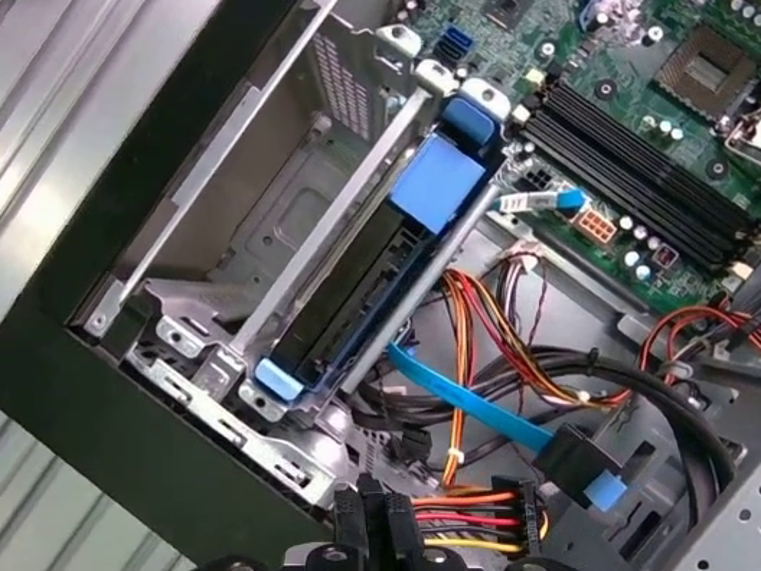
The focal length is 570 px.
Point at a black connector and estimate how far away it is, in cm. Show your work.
Location: (572, 460)
Endpoints: (564, 492), (601, 448)
Span in pixels = √((601 − 564)² + (492 − 448)²) = 57 px
Real span ≈ 1.4 cm
Depth = focal length × real span / span in pixels = 570 × 1.4 / 57 = 14.0 cm
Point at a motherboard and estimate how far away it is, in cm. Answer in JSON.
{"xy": [640, 56], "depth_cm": 31.0}
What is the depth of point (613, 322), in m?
0.324
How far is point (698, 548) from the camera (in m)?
0.174
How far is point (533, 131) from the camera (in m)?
0.309
